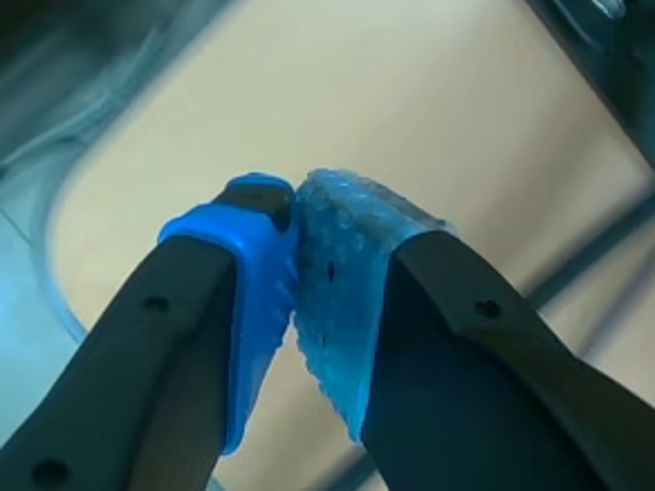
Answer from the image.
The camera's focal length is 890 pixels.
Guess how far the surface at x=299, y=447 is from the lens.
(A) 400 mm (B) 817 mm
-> A
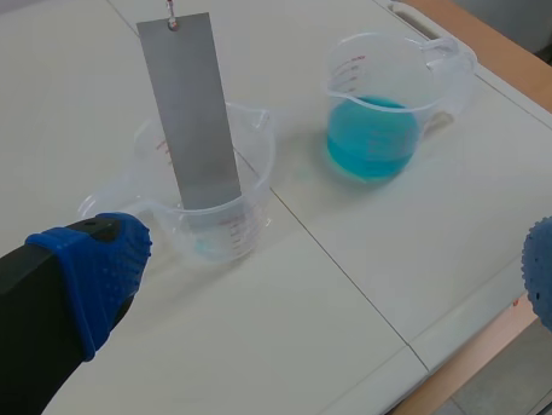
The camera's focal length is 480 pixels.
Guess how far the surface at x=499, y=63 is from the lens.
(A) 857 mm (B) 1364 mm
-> A
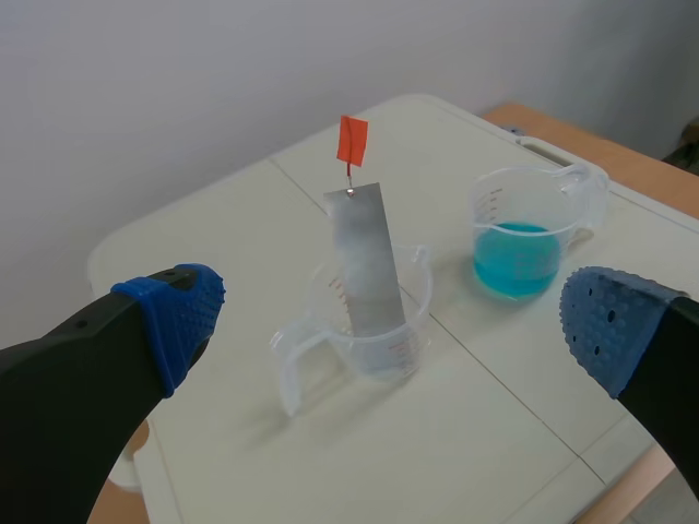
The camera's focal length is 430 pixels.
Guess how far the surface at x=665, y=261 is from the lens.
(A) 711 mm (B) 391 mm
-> B
